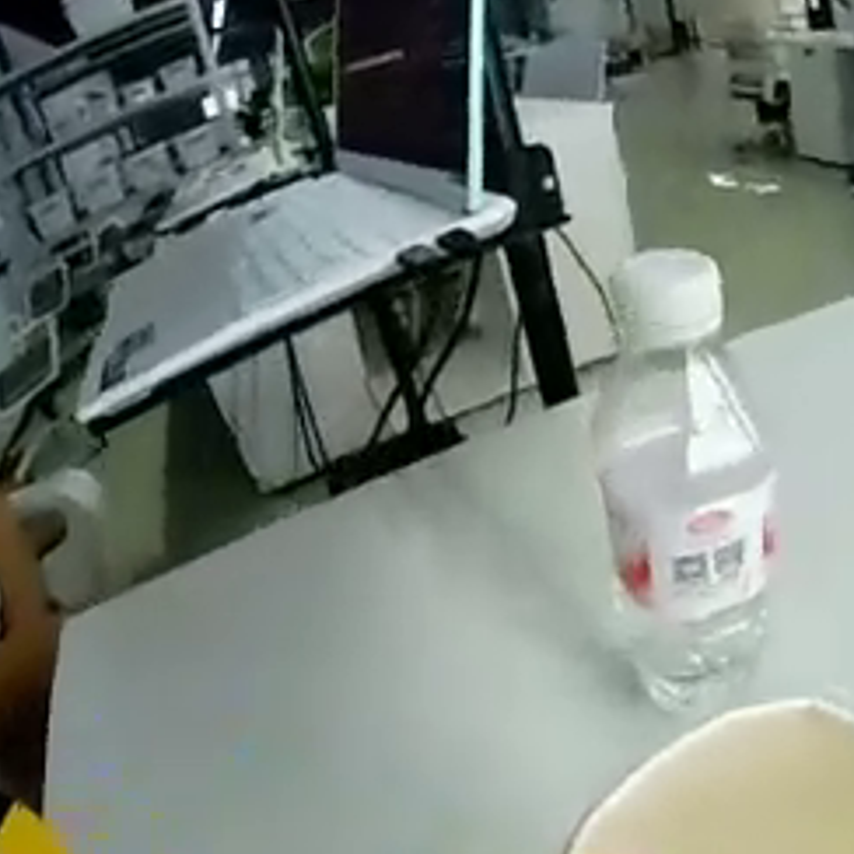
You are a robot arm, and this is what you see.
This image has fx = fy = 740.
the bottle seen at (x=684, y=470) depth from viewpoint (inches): 8.3
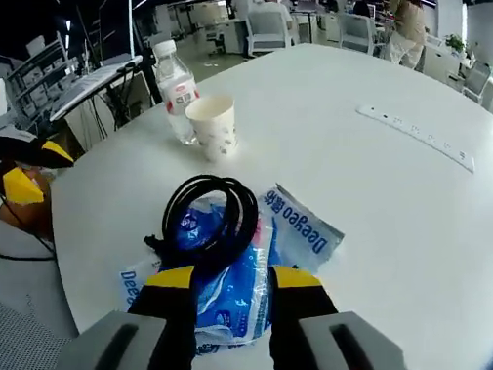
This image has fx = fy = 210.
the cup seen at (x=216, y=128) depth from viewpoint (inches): 10.0
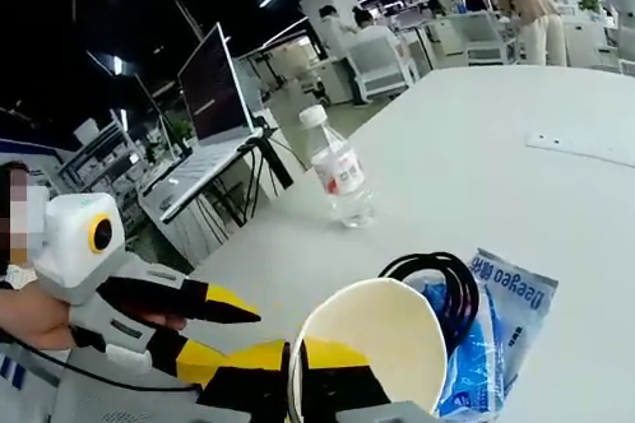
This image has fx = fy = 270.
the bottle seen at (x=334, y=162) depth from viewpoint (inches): 12.7
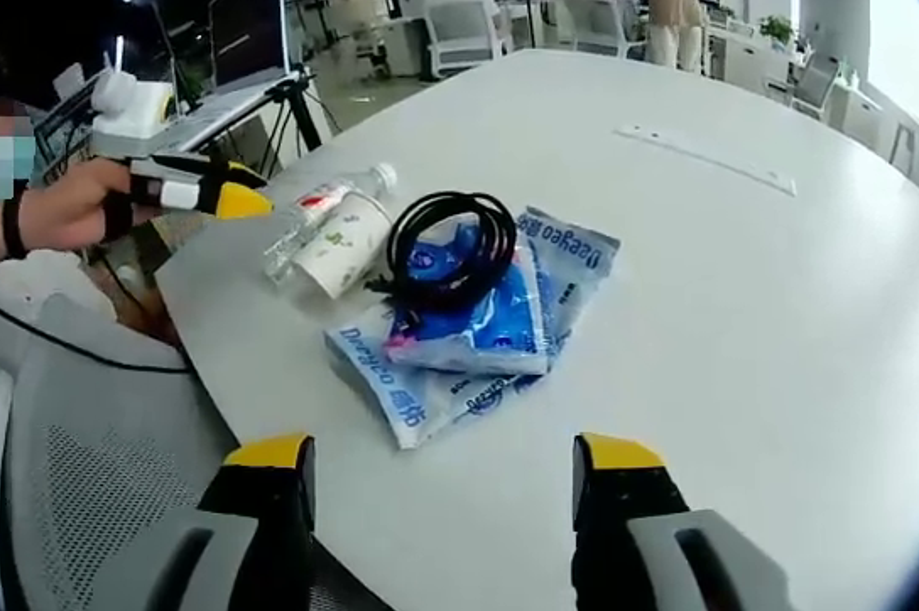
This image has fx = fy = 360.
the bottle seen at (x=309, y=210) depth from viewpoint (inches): 12.8
